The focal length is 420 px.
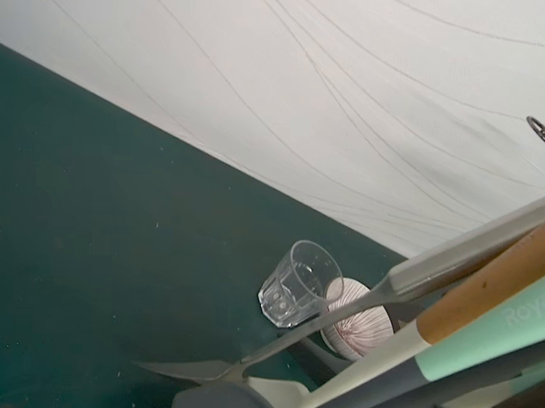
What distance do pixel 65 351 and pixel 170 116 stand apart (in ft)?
1.20

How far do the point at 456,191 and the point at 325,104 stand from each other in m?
0.31

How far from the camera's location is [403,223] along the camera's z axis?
84.0 centimetres

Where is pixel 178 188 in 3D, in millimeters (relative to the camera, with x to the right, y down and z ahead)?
(-142, -22, 603)

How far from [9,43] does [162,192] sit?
28.7 cm

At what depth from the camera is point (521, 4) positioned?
557 mm

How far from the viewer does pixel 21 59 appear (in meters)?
0.57

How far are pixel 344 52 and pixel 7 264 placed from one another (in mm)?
482

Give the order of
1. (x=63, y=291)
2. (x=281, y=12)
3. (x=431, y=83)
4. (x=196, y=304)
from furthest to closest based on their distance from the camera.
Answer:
(x=431, y=83)
(x=281, y=12)
(x=196, y=304)
(x=63, y=291)

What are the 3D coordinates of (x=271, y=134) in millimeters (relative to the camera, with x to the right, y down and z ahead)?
(-5, -106, 671)

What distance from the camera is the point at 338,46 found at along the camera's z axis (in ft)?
1.89

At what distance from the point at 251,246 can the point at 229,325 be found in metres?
0.14

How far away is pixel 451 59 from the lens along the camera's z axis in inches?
24.09

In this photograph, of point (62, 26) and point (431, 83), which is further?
point (431, 83)

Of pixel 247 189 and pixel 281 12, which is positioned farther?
pixel 247 189

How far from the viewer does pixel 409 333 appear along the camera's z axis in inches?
8.55

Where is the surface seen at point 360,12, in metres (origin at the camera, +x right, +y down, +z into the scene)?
(0.108, -0.229, 0.545)

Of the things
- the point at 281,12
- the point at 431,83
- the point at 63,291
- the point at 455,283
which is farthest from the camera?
the point at 431,83

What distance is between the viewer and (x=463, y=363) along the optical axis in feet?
0.64

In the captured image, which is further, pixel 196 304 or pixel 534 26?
pixel 534 26

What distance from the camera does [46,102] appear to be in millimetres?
545

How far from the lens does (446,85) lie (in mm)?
642

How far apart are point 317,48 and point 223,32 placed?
5.12 inches
